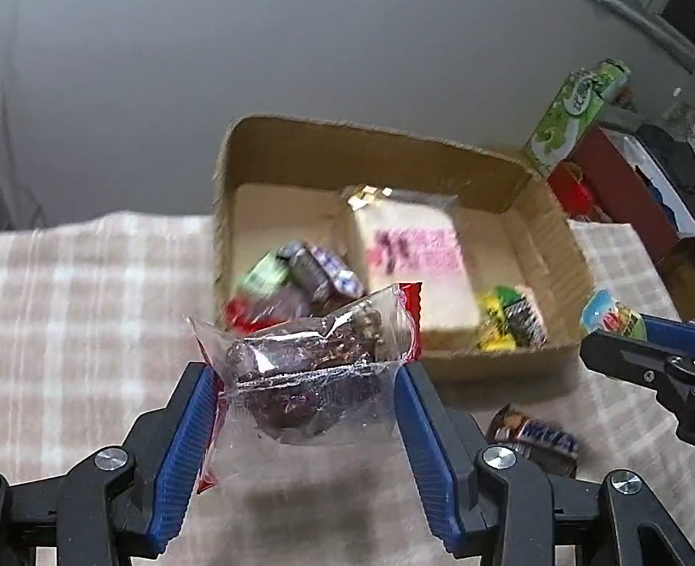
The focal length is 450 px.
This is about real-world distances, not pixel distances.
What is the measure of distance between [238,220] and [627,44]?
3.204ft

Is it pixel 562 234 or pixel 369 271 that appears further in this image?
pixel 562 234

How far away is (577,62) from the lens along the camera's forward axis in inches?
30.68

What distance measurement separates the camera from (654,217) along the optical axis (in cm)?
69.4

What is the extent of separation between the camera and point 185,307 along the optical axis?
0.858 feet

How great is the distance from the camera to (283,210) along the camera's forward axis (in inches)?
12.55

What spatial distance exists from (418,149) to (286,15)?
15.81 inches

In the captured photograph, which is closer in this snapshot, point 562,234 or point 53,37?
point 562,234

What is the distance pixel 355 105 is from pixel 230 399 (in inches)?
28.54

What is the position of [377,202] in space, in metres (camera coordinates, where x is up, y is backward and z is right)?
(0.055, -0.305, 0.021)

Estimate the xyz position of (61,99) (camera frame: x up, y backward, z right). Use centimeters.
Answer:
(28.6, -55.1, -44.4)

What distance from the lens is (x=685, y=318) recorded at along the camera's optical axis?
33.84 inches

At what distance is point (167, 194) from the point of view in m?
0.80

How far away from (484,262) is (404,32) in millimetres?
486

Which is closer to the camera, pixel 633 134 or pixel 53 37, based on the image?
pixel 53 37

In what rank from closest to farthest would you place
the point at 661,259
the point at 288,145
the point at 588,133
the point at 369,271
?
the point at 369,271 → the point at 288,145 → the point at 661,259 → the point at 588,133

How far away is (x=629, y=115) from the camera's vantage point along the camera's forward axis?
0.82 metres

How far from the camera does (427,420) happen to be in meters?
0.10

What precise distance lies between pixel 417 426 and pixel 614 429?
30.4cm

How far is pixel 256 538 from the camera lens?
0.660 ft

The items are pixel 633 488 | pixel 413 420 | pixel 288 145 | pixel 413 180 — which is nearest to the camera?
pixel 633 488

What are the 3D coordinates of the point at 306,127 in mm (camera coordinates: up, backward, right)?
(108, -297, -27)

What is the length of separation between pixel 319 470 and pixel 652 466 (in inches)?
11.42
